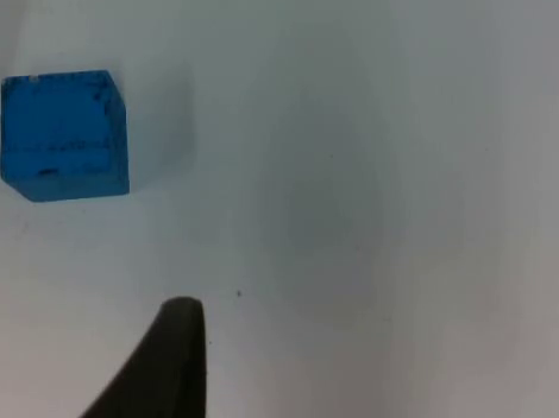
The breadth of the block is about 6.2 cm.
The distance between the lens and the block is 33.0 cm.
